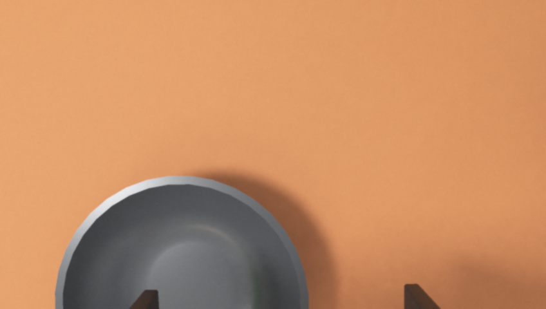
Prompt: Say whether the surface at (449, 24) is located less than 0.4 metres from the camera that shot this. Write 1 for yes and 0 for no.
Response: 1

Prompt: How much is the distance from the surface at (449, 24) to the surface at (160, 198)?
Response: About 0.13 metres.

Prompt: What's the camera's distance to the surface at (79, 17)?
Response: About 0.20 metres.

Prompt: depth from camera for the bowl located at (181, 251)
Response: About 0.19 metres.

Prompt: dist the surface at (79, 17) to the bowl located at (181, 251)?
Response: About 0.11 metres.

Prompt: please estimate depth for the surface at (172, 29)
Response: About 0.19 metres.

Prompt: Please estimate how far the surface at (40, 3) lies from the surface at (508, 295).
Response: About 0.23 metres.

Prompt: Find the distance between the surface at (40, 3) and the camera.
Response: About 0.20 metres.

